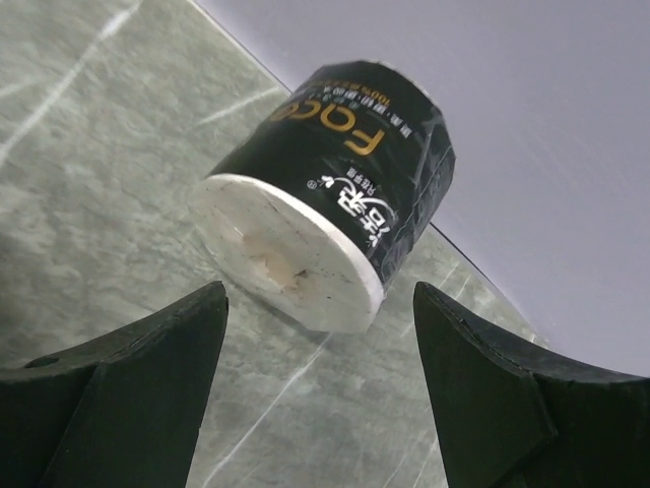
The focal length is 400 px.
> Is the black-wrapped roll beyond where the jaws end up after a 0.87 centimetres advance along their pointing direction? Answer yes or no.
yes
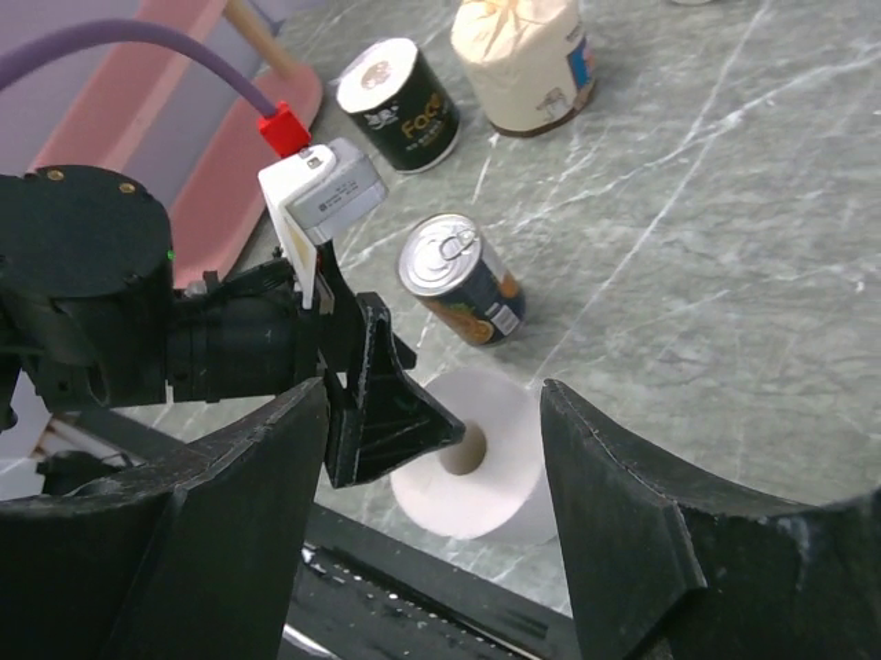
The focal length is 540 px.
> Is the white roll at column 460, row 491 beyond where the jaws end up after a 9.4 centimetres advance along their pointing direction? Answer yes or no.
no
